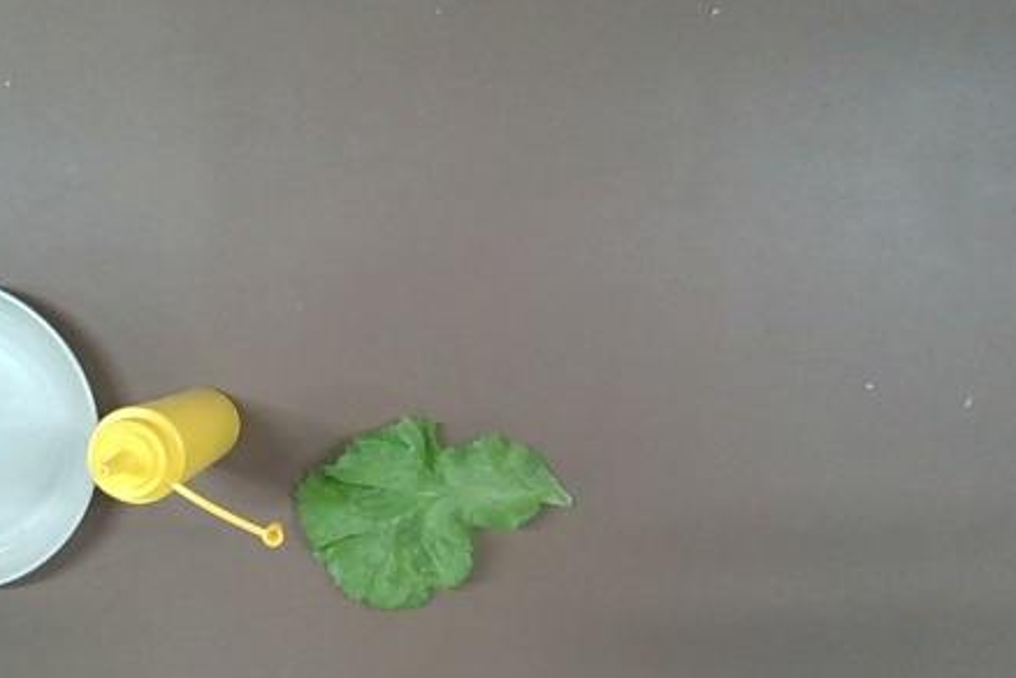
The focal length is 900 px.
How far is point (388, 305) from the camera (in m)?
0.560
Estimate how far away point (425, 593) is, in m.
0.574
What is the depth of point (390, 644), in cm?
58.9
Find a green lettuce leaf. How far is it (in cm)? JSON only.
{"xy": [395, 514], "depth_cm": 56.4}
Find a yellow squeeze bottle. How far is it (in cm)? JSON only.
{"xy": [147, 446], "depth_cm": 42.0}
